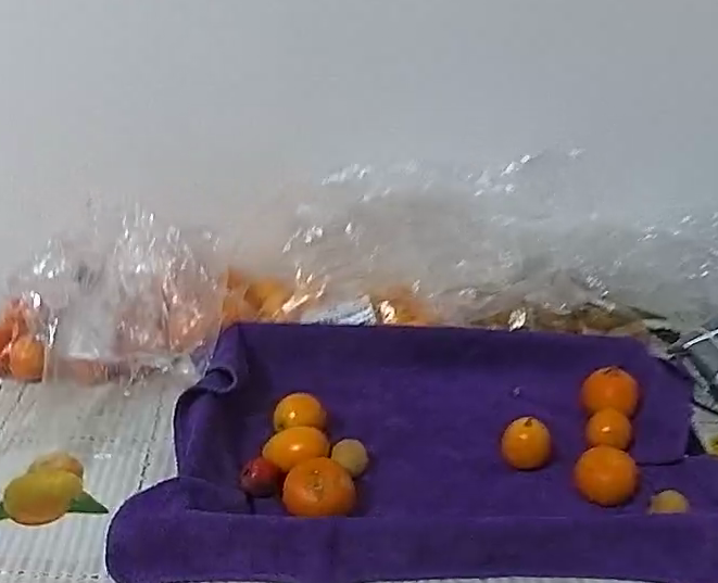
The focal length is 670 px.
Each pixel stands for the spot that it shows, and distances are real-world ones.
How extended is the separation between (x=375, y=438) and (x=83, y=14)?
1.418 ft

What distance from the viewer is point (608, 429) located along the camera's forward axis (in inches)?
16.43

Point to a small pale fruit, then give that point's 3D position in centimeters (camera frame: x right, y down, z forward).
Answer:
(669,502), at (18.6, 12.1, 35.3)

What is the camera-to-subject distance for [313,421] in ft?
1.360

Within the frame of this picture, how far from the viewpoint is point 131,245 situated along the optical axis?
0.505 metres

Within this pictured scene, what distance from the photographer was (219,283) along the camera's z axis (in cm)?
51.9

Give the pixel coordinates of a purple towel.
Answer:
(439, 523)

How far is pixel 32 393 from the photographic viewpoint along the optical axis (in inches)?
18.94

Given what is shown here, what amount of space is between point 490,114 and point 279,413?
325mm

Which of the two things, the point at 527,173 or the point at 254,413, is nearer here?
the point at 254,413

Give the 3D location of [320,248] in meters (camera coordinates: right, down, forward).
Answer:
(-0.030, -0.035, 0.530)

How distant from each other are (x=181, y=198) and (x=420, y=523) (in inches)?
15.14

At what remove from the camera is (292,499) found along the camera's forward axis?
35.6 cm

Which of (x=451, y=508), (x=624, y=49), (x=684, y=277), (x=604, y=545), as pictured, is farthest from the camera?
(x=624, y=49)

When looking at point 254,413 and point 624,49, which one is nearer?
point 254,413

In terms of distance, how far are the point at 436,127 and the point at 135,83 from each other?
10.41 inches

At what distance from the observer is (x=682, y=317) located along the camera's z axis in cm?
55.9

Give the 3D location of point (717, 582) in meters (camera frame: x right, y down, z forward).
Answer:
(0.210, 0.163, 0.321)

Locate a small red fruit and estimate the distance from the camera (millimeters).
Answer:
(260, 477), 380 millimeters

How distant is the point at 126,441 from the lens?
1.422 feet
